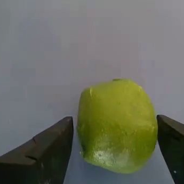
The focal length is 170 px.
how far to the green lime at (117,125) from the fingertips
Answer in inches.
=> 0.9in
